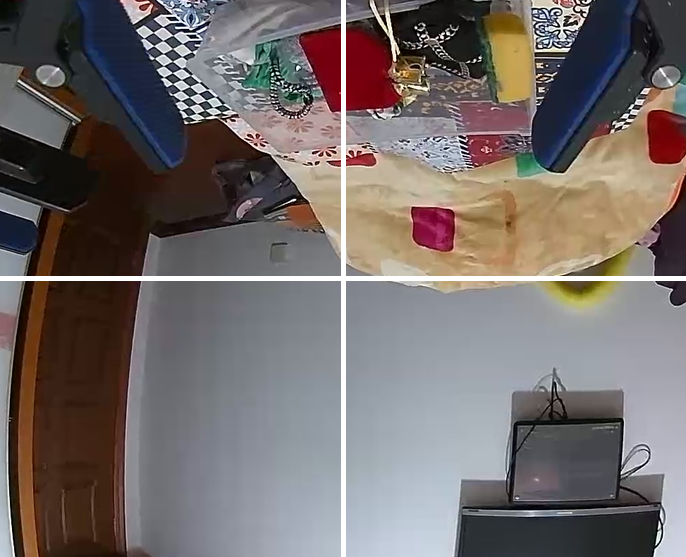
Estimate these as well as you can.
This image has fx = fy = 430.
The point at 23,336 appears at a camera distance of 1.018 m.
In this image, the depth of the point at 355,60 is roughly 0.277 m.
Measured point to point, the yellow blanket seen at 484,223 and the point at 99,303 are 1.944 m apart.
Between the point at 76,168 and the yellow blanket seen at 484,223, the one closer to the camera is the point at 76,168.
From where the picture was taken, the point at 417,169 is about 0.673 m away.
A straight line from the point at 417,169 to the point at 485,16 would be 0.449 m long.
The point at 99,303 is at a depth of 1.968 m.
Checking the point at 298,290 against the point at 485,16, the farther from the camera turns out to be the point at 298,290.
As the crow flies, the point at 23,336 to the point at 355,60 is 1.249 m.
